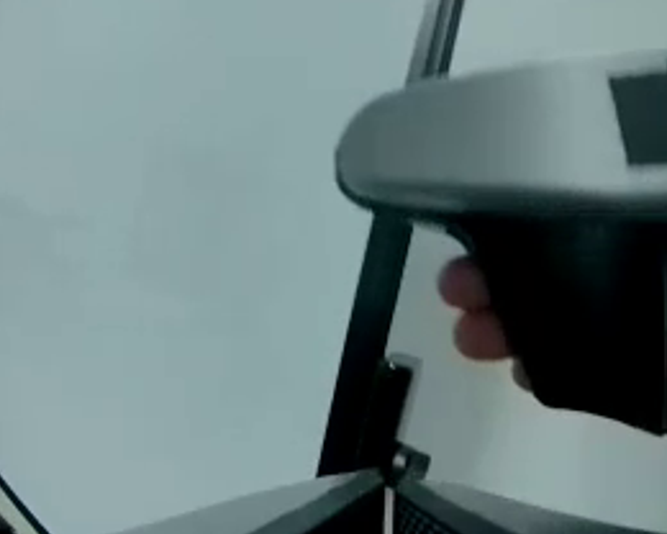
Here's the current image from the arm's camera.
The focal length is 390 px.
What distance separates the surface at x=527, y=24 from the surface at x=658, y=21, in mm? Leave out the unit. 248
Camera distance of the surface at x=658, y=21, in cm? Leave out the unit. 49.1
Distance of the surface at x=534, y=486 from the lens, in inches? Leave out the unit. 20.3
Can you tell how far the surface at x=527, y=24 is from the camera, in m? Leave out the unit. 0.576
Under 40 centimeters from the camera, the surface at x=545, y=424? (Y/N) N
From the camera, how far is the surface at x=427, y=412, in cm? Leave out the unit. 58.6
